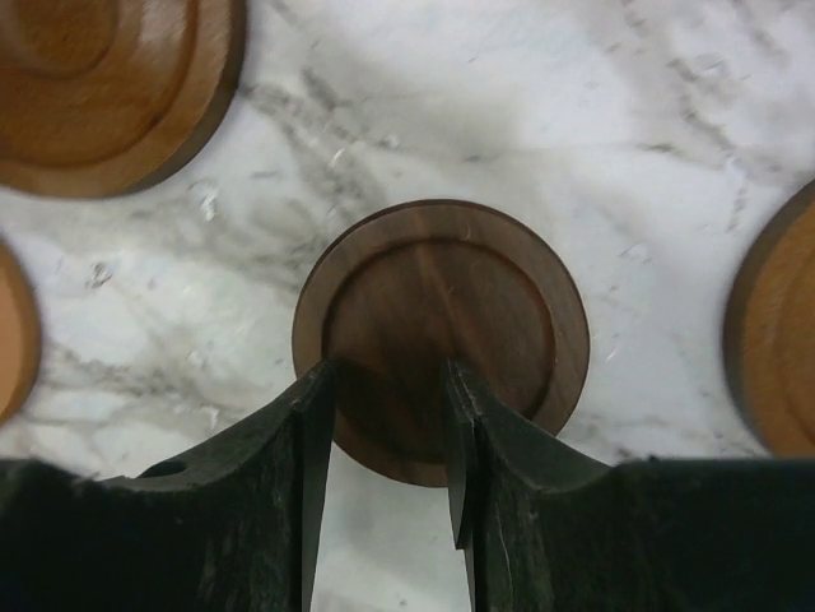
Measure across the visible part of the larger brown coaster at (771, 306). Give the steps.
Actual span ≈ 6.5 cm
Opposite edges: (769, 223), (769, 448)
Apparent span = 448 - 223 = 225 px
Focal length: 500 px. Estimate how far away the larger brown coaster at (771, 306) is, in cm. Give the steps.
Distance from the camera = focal length * actual span / apparent span = 500 * 6.5 / 225 = 14.4 cm
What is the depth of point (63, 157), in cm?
14.6
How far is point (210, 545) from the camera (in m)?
0.06
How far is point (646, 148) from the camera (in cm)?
14.2
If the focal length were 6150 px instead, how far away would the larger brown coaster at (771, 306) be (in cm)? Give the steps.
Distance from the camera = focal length * actual span / apparent span = 6150 * 6.5 / 225 = 177.7 cm
